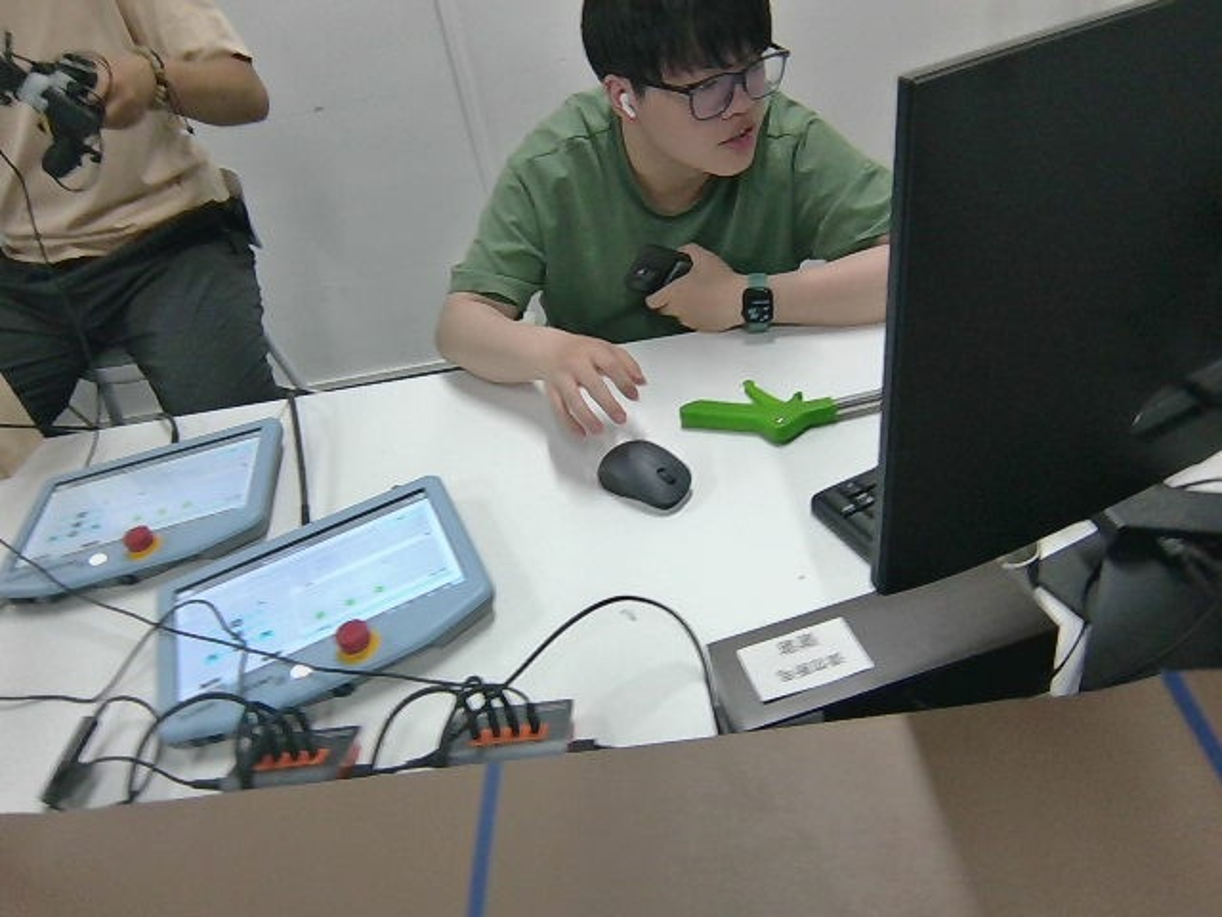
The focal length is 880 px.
If the monitor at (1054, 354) were nudged toward the picture's centre line, which way would it travel, right or left? left
Say the monitor is blown rightward. Does it drift toward the middle or the edge of the image? the edge
